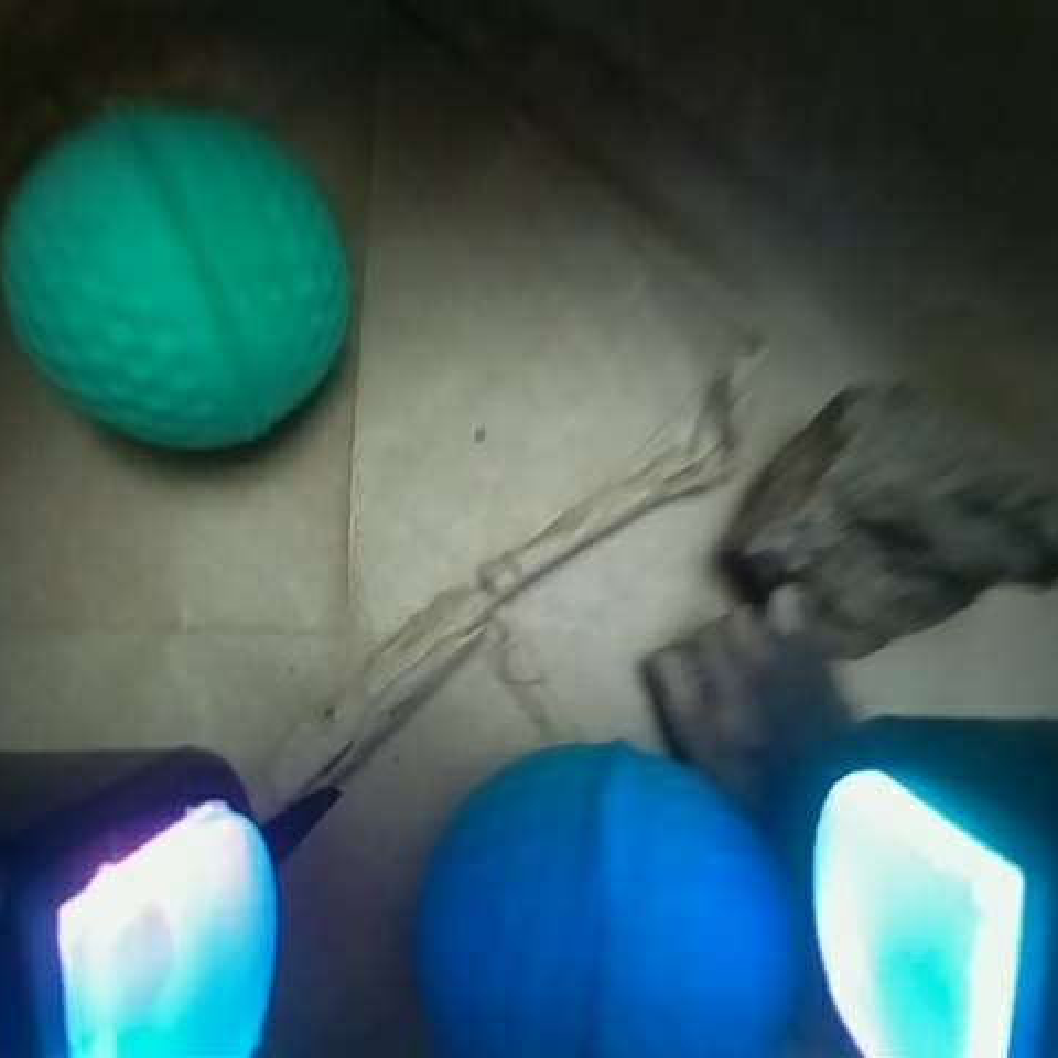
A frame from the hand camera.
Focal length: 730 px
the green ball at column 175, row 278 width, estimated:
4 centimeters
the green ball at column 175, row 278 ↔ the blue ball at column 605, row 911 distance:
7 centimeters
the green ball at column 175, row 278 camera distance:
7 centimeters
